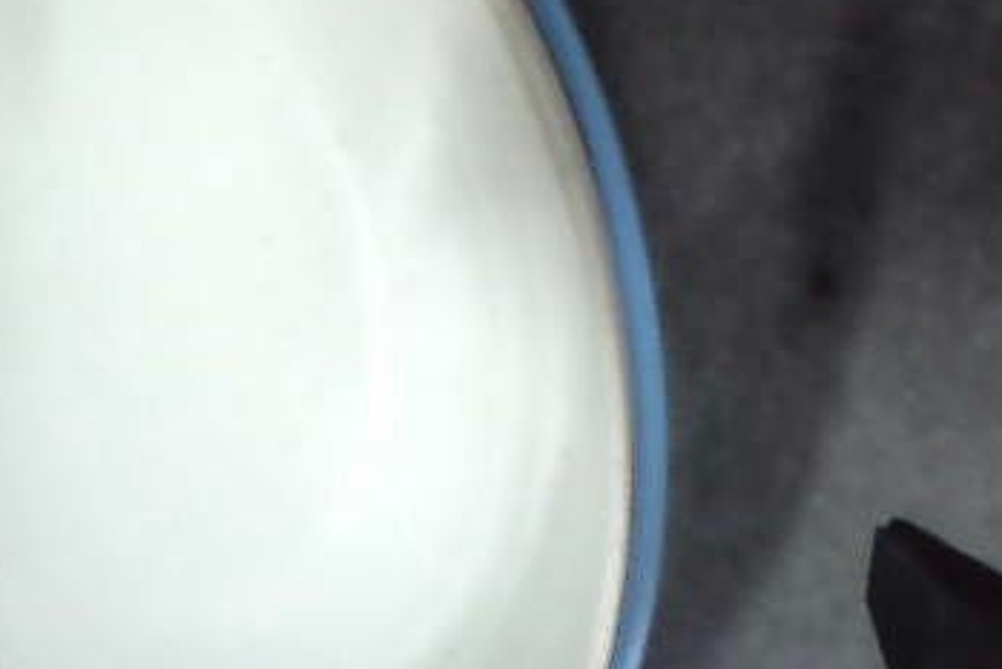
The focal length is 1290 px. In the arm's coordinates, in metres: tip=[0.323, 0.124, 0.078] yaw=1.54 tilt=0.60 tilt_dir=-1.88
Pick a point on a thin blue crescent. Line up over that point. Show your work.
Thin blue crescent: pixel (647, 389)
Where the gripper would land: (593, 436)
Gap right in the picture ≈ 0.008 m
Gap up in the picture ≈ 0.008 m
Picture right, in the arm's axes = (cos(yaw), sin(yaw)) = (cos(1.54), sin(1.54)) = (0.031, 1.000)
Picture up, in the arm's axes = (-sin(yaw), cos(yaw)) = (-1.000, 0.031)
Move = gap right * picture right + gap up * picture up = 0.008 * (0.031, 1.000) + 0.008 * (-1.000, 0.031) = (-0.008, 0.008) m
New position = tip + move = (0.323, 0.124) + (-0.008, 0.008) = (0.315, 0.132) m
Length of the move = sqrt((-0.008)^2 + 0.008^2) = 0.011 m
Lined up already (within 0.02 m)? 0.011 < 0.02, so yes
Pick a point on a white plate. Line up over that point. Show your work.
White plate: pixel (58, 231)
Where the gripper would land: (593, 436)
Gap right in the picture ≈ -0.091 m
Gap up in the picture ≈ 0.015 m
Picture right, in the arm's axes = (cos(yaw), sin(yaw)) = (cos(1.54), sin(1.54)) = (0.031, 1.000)
Picture up, in the arm's axes = (-sin(yaw), cos(yaw)) = (-1.000, 0.031)
Move = gap right * picture right + gap up * picture up = -0.091 * (0.031, 1.000) + 0.015 * (-1.000, 0.031) = (-0.018, -0.091) m
New position = tip + move = (0.323, 0.124) + (-0.018, -0.091) = (0.305, 0.033) m
Length of the move = sqrt((-0.018)^2 + (-0.091)^2) = 0.093 m
Lined up already (within 0.02 m)? 0.093 >= 0.02, so no
